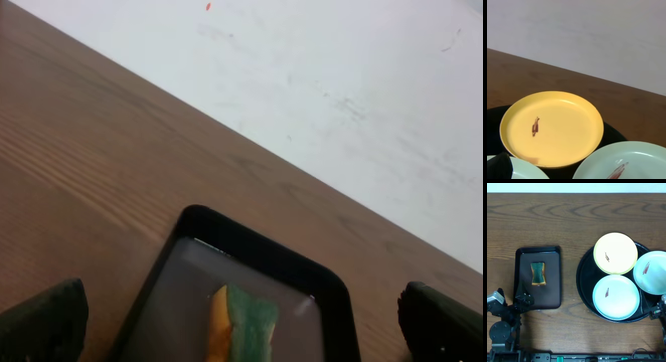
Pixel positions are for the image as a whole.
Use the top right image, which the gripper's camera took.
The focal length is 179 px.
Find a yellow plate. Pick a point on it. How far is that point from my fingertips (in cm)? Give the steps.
Where the fingertips would meet: at (594, 164), depth ≈ 9.5 cm
Yellow plate: at (552, 126), depth ≈ 34.6 cm
Forward = object depth − fingertip depth = 34.6 − 9.5 = 25.1 cm
Right of the fingertips ≈ -8.1 cm
Down from the fingertips ≈ 2.0 cm
Distance = √(forward² + right² + down²) = √(25.1² + (-8.1)² + 2.0²) = 26.5 cm
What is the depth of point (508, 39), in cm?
66.2
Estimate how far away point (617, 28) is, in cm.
54.6
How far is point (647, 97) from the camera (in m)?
0.565
